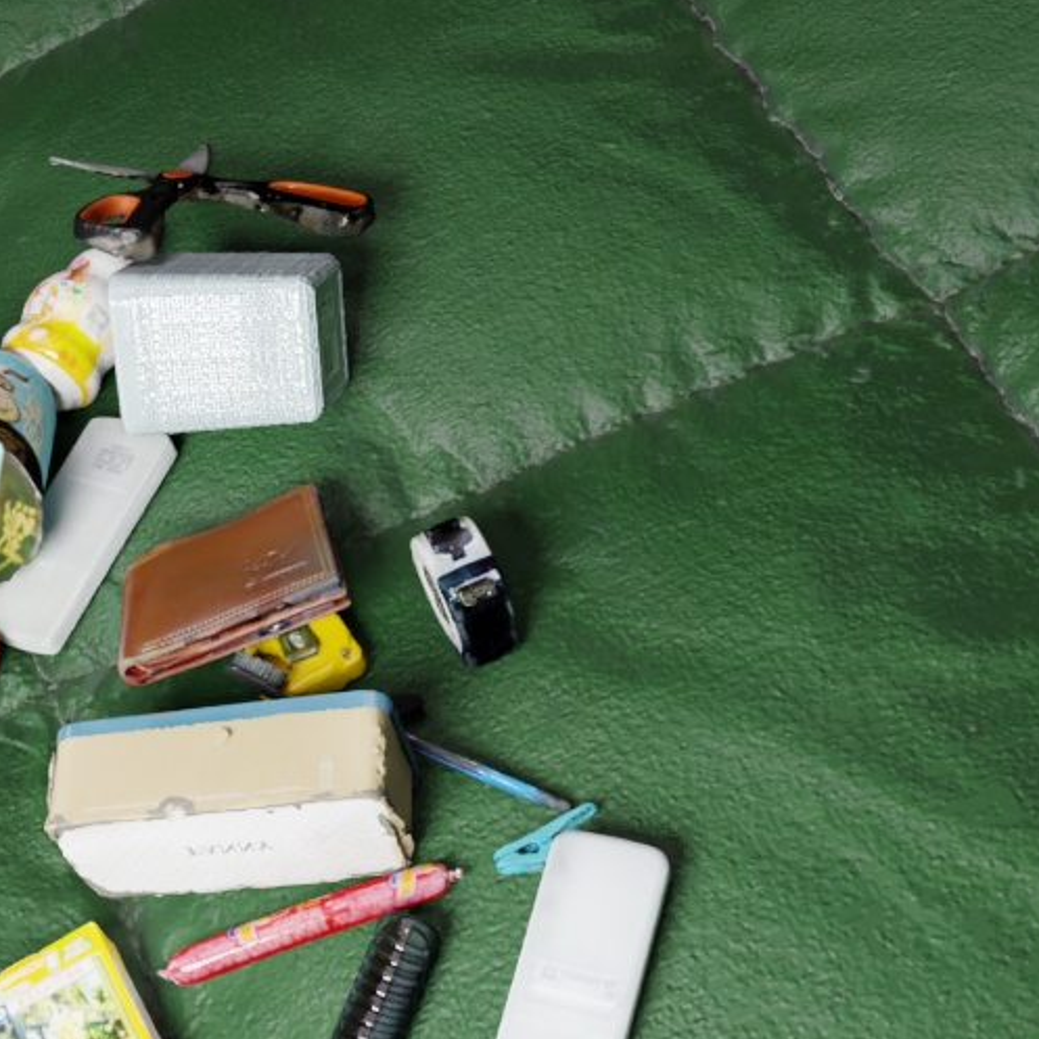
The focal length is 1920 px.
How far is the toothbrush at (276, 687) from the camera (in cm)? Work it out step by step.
Edges: (232, 656), (559, 813)
Physical span parallel to the image plane ≈ 17.9 cm
Span in the image = √((559 − 232)² + (813 − 656)²) = 363 px
Distance from the camera = focal length × physical span / span in the image = 1920 × 17.9 / 363 = 94.7 cm
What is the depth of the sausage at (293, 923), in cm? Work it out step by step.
Edges: (160, 975), (459, 869)
Physical span parallel to the image plane ≈ 15.2 cm
Span in the image = √((459 − 160)² + (975 − 869)²) = 317 px
Distance from the camera = focal length × physical span / span in the image = 1920 × 15.2 / 317 = 92.1 cm
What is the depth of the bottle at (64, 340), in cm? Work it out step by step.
Edges: (125, 259), (47, 382)
Physical span parallel to the image plane ≈ 8.6 cm
Span in the image = √((125 − 47)² + (382 − 259)²) = 146 px
Distance from the camera = focal length × physical span / span in the image = 1920 × 8.6 / 146 = 113.1 cm
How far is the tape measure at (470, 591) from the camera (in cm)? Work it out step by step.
Edges: (438, 523), (495, 661)
Physical span parallel to the image plane ≈ 7.4 cm
Span in the image = √((495 − 438)² + (661 − 523)²) = 149 px
Distance from the camera = focal length × physical span / span in the image = 1920 × 7.4 / 149 = 95.4 cm
